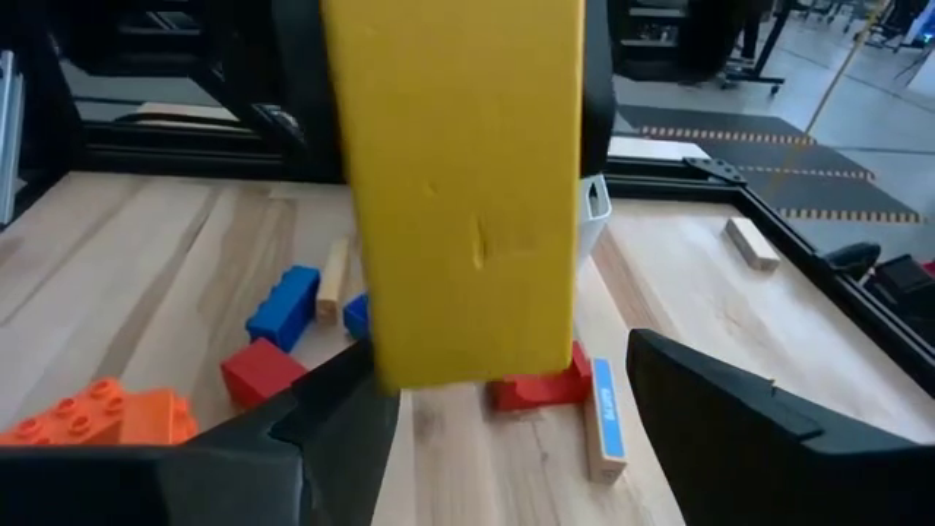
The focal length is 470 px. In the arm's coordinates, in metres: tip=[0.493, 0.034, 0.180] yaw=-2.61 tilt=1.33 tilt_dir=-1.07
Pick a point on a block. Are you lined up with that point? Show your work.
Block: pixel (456, 190)
Spot straight below the gripper: (522, 346)
Gap right in the image: about -0.019 m
Gap up in the image: about -0.022 m (as if seen from straight overhead; perspective puts the point's pixel above the landing spot)
Image right, in the arm's axes = (cos(yaw), sin(yaw)) = (cos(-2.61), sin(-2.61)) = (-0.862, -0.507)
Image up, in the arm's axes = (-sin(yaw), cos(yaw)) = (0.507, -0.862)
Move = gap right * image right + gap up * image up = -0.019 * (-0.862, -0.507) + (-0.022) * (0.507, -0.862) = (0.005, 0.029) m
New position = tip + move = (0.493, 0.034) + (0.005, 0.029) = (0.498, 0.063) m
Length of the move = sqrt(0.005^2 + 0.029^2) = 0.029 m
Lined up (within 0.02 m)? 0.029 >= 0.02, so no
